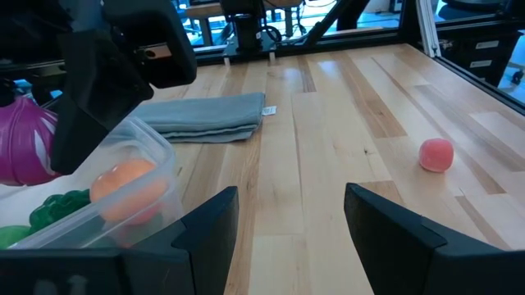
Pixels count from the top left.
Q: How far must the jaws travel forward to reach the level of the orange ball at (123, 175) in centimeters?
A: about 8.1 cm
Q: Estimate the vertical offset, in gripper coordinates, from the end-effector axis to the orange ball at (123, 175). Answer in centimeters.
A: down: 2.9 cm
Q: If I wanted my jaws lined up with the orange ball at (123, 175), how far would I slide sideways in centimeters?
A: left: 11.6 cm
